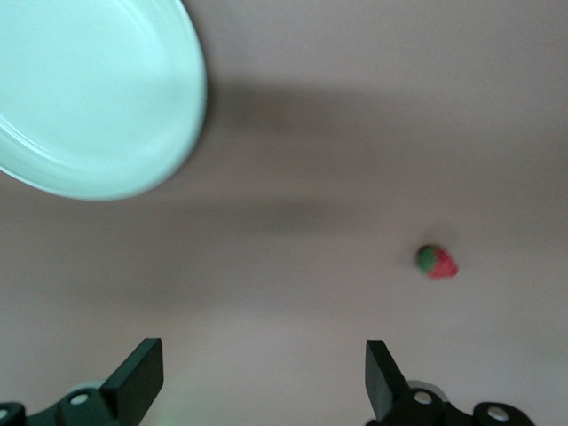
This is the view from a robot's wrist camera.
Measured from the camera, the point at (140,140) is 28.2 cm away.
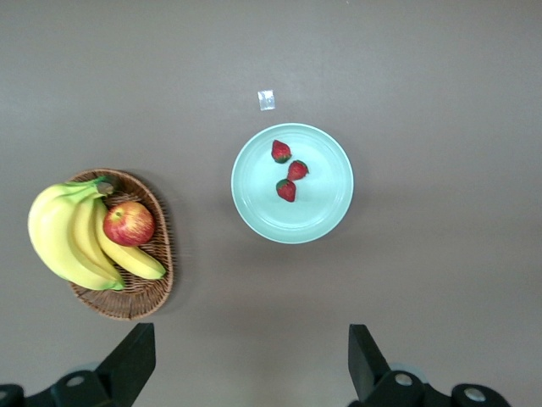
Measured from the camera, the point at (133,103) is 54.5 cm away.
